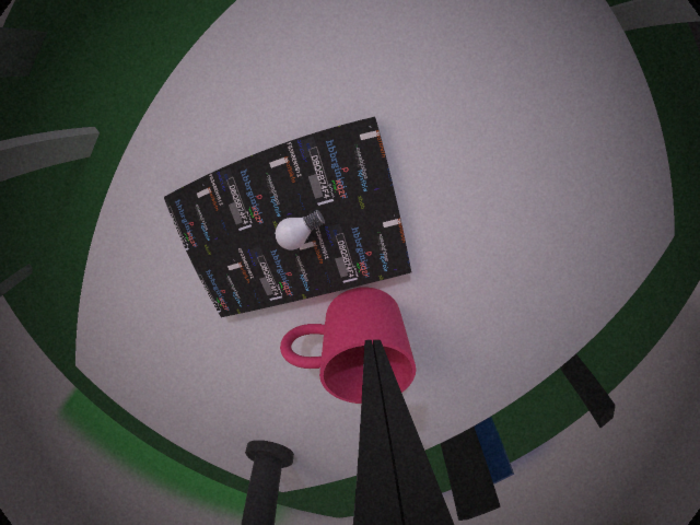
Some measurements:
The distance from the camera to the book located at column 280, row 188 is 19 centimetres.
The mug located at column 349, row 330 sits 19 centimetres from the camera.
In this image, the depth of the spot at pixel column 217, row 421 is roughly 36 centimetres.
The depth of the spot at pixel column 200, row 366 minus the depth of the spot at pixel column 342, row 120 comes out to 11 centimetres.
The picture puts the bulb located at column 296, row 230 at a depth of 19 centimetres.
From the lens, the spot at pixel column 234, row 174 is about 19 centimetres away.
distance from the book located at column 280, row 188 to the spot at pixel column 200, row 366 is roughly 26 centimetres
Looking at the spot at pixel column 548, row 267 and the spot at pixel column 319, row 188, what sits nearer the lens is the spot at pixel column 319, row 188.
